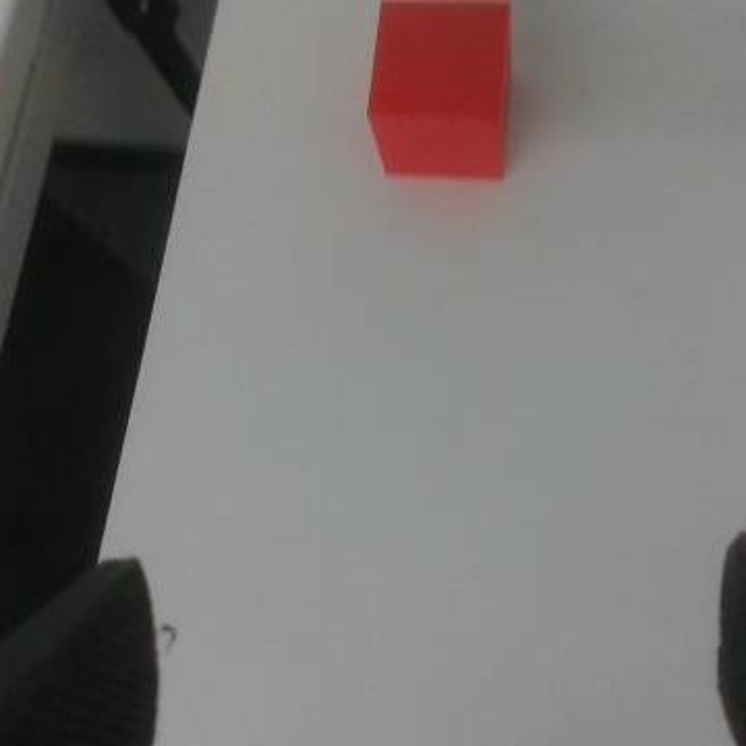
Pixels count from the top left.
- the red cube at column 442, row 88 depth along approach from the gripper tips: 25.6 centimetres
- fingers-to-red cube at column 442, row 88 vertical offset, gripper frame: 4.1 centimetres up
